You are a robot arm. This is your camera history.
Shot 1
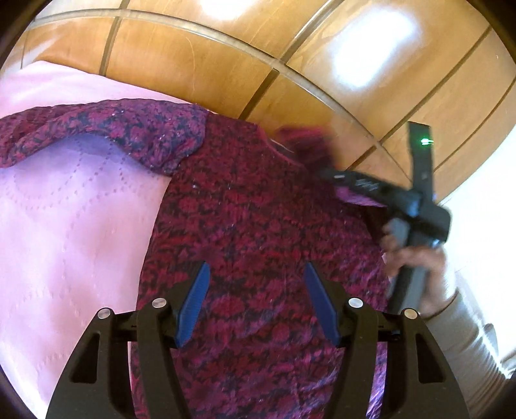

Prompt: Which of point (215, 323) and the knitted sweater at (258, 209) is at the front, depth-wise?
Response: Point (215, 323)

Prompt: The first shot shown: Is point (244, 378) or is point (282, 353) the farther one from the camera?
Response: Point (282, 353)

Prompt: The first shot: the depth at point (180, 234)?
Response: 16 cm

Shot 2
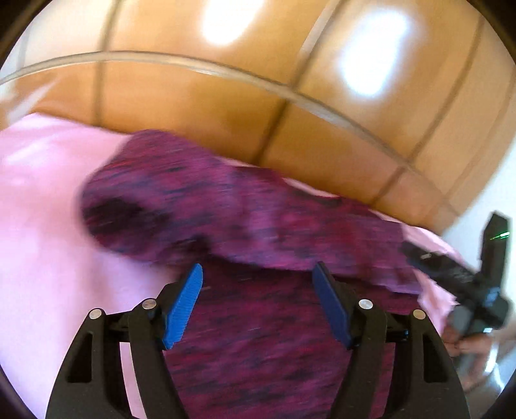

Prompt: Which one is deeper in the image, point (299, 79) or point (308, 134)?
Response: Point (308, 134)

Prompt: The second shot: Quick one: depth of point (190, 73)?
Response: 29 cm

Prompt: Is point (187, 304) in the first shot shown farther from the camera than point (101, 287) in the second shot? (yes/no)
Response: No

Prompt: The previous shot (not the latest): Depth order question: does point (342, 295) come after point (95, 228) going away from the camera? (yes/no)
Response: No

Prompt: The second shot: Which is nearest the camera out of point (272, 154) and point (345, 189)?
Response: Point (272, 154)

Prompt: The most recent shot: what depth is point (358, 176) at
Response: 49 cm

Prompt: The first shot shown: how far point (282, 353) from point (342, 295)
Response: 10 cm

